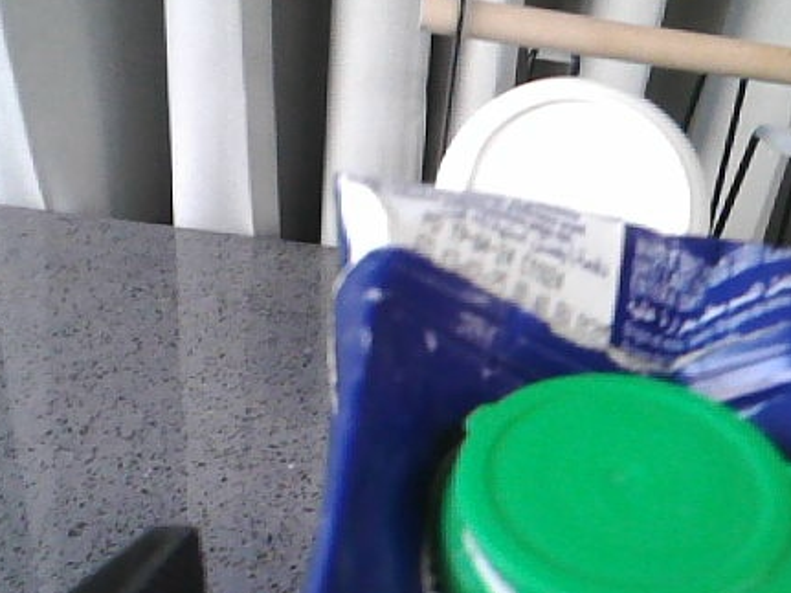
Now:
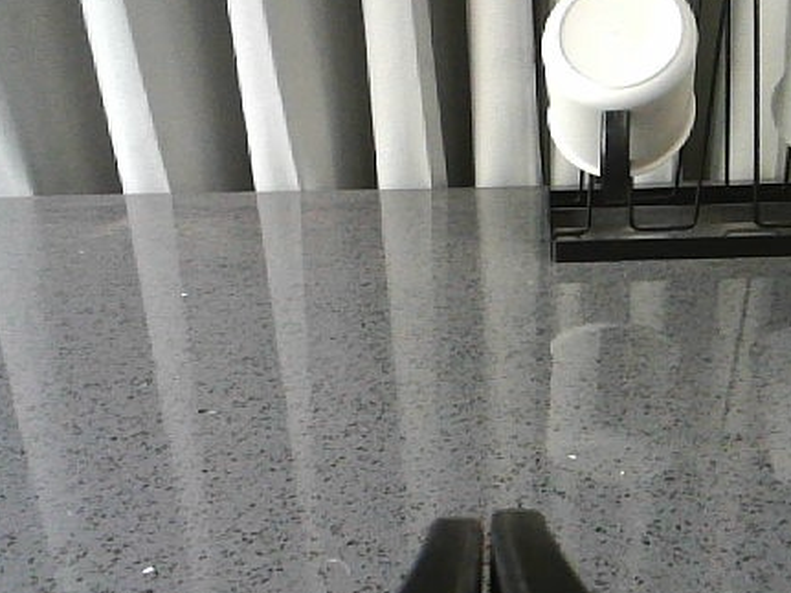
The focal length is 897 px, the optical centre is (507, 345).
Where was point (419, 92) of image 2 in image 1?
[243, 104]
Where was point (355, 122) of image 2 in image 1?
[143, 117]
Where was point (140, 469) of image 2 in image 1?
out of view
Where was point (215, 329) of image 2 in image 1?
out of view
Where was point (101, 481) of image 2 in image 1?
out of view
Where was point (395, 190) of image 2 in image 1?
[195, 229]
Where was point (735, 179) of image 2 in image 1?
hidden
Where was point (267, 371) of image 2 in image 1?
out of view
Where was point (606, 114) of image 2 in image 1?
hidden
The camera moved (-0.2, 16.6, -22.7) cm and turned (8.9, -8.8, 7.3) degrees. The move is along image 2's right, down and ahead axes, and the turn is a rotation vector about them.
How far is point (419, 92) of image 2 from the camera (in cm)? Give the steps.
Same point in image 1: (243, 104)
Lens distortion: small
Without the rotation = (243, 104) rotated by (-8.9, 8.8, -7.3) degrees = (374, 278)
Shift in y = 278 − 92 = 186 px
Pixels from centre = 278 − 345 = -67 px
Depth = (focal length × move down − pixels from centre × move ahead) / shift = (897 × 16.6 − (-67) × (-22.7)) / 186 = (14890.2 − 1520.9) / 186 = 13369.3 / 186 = 71.9 cm
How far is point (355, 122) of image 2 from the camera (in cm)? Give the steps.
Same point in image 1: (143, 117)
Lens distortion: small
Without the rotation = (143, 117) rotated by (-8.9, 8.8, -7.3) degrees = (286, 304)
Shift in y = 304 − 122 = 182 px
Pixels from centre = 304 − 345 = -41 px
Depth = (focal length × move down − pixels from centre × move ahead) / shift = (897 × 16.6 − (-41) × (-22.7)) / 182 = (14890.2 − 930.7) / 182 = 13959.5 / 182 = 76.7 cm
